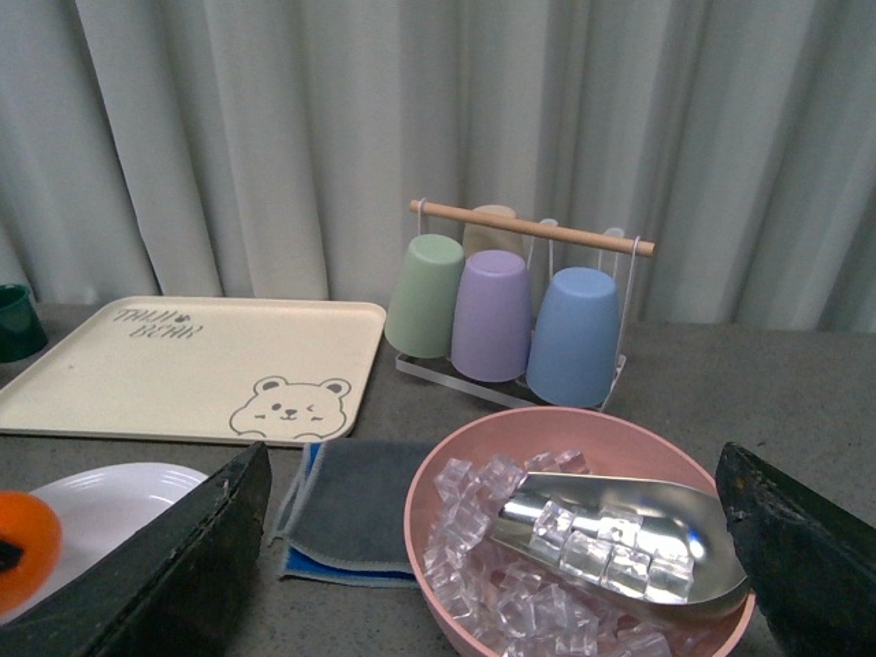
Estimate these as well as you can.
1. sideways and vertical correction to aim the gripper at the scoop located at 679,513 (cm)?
13.3 to the right / 18.0 down
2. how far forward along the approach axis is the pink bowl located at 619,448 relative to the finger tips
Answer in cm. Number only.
22.3
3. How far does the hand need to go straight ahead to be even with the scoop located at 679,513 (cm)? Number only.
14.7
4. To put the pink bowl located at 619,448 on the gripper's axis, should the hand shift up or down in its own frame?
down
